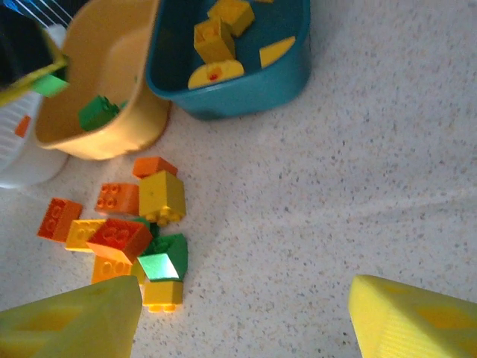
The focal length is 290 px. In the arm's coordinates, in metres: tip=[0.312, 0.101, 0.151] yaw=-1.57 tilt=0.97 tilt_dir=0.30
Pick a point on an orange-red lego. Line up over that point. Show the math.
Orange-red lego: at (63, 210)
Spot straight below the gripper: (321, 307)
Offset right in the image ~ -0.278 m
Offset up in the image ~ 0.107 m
Image right, in the arm's axes = (cos(yaw), sin(yaw)) = (cos(-1.57), sin(-1.57)) = (0.001, -1.000)
Image up, in the arm's axes = (-sin(yaw), cos(yaw)) = (1.000, 0.001)
Move = offset right * image right + offset up * image up = -0.278 * (0.001, -1.000) + 0.107 * (1.000, 0.001) = (0.107, 0.278) m
New position = tip + move = (0.312, 0.101) + (0.107, 0.278) = (0.419, 0.379) m
Distance to move = sqrt(0.107**2 + 0.278**2) = 0.298 m
Lined up before the move (within 0.02 m)? 0.298 >= 0.02, so no
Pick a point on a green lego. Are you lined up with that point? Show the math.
Green lego: at (162, 261)
Spot straight below the gripper: (321, 307)
Offset right in the image ~ -0.124 m
Offset up in the image ~ 0.037 m
Image right, in the arm's axes = (cos(yaw), sin(yaw)) = (cos(-1.57), sin(-1.57)) = (0.001, -1.000)
Image up, in the arm's axes = (-sin(yaw), cos(yaw)) = (1.000, 0.001)
Move = offset right * image right + offset up * image up = -0.124 * (0.001, -1.000) + 0.037 * (1.000, 0.001) = (0.037, 0.124) m
New position = tip + move = (0.312, 0.101) + (0.037, 0.124) = (0.349, 0.225) m
Distance to move = sqrt(0.037**2 + 0.124**2) = 0.129 m
Lined up (within 0.02 m)? 0.129 >= 0.02, so no
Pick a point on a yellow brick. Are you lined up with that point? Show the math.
Yellow brick: at (82, 230)
Spot straight below the gripper: (321, 307)
Offset right in the image ~ -0.237 m
Offset up in the image ~ 0.078 m
Image right, in the arm's axes = (cos(yaw), sin(yaw)) = (cos(-1.57), sin(-1.57)) = (0.001, -1.000)
Image up, in the arm's axes = (-sin(yaw), cos(yaw)) = (1.000, 0.001)
Move = offset right * image right + offset up * image up = -0.237 * (0.001, -1.000) + 0.078 * (1.000, 0.001) = (0.078, 0.237) m
New position = tip + move = (0.312, 0.101) + (0.078, 0.237) = (0.390, 0.338) m
Distance to move = sqrt(0.078**2 + 0.237**2) = 0.250 m
Lined up (within 0.02 m)? 0.250 >= 0.02, so no
